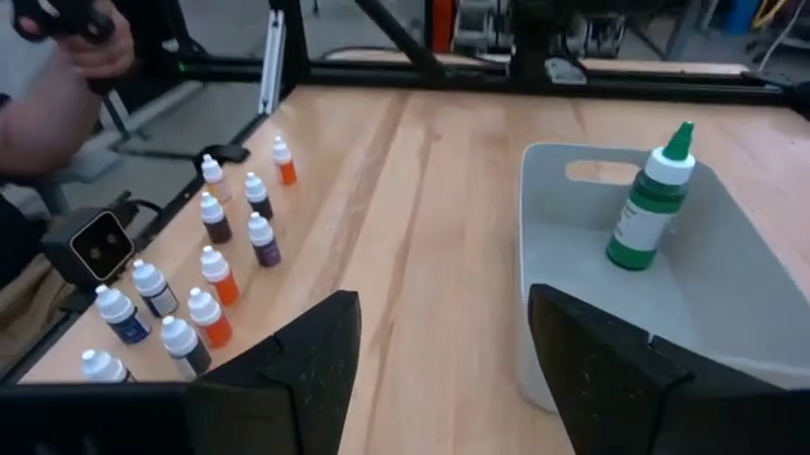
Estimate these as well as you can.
Does the green-capped bottle fit in 80mm of space side to side?
1) No 2) Yes
Answer: 2
Longest side of the green-capped bottle — how long?
1) 39mm 2) 116mm 3) 22mm 4) 67mm
Answer: 2
What is the distance between the camera and the grey tray?
1) 160mm 2) 271mm
Answer: 2
Judging from the image, how far is the green-capped bottle at (651, 209) from the grey tray at (715, 297)?
1) 49mm 2) 71mm 3) 24mm 4) 34mm
Answer: 2
